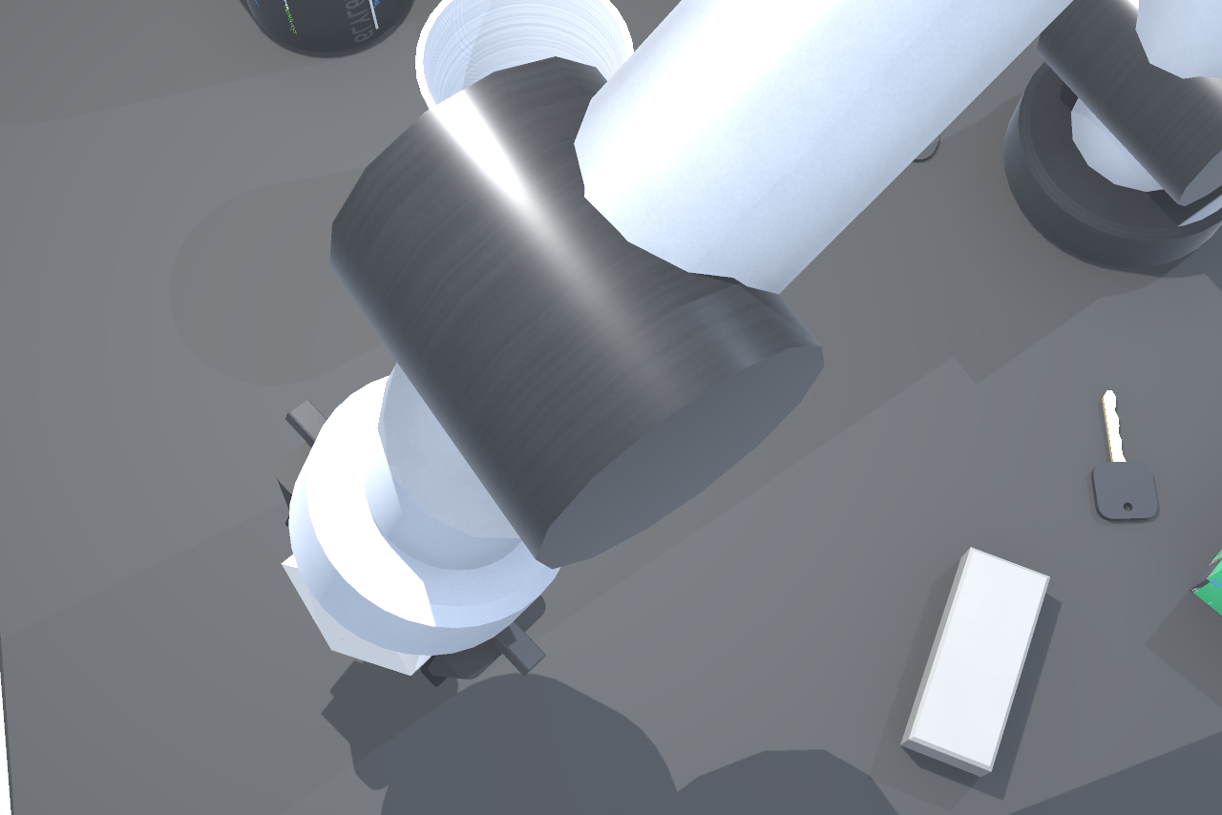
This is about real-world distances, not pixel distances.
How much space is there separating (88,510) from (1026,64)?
19.03 inches

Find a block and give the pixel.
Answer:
[976, 662]

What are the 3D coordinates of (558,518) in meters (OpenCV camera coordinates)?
(-0.011, 0.024, 0.322)

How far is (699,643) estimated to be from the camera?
0.629 meters

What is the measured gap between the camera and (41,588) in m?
0.635

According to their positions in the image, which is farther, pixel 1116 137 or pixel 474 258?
pixel 1116 137

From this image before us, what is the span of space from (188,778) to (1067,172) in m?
0.457

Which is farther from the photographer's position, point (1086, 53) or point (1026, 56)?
point (1026, 56)

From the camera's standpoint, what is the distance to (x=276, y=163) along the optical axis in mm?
706

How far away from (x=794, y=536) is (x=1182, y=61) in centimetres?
24.6

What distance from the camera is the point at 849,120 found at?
31.4 centimetres

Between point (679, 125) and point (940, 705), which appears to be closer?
point (679, 125)

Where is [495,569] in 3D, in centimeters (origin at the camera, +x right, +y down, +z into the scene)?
(-3.4, 4.8, 44.8)

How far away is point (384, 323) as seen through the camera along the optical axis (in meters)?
0.350

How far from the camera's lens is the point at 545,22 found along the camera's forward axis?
0.636m

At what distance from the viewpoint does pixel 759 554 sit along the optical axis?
64.2 centimetres

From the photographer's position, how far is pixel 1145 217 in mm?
660

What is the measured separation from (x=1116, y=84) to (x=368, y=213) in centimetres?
38.2
